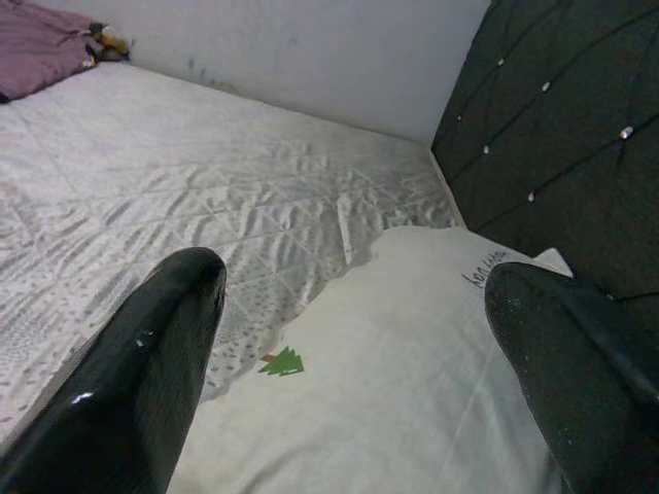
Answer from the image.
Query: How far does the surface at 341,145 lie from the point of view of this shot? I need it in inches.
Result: 48.1 in.
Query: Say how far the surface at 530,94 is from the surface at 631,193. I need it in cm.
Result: 38.9 cm.
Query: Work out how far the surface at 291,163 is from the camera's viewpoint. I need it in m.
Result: 1.045 m.
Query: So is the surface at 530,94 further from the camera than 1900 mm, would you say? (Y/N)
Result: N.
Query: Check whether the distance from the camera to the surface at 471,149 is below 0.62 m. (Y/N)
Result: N.
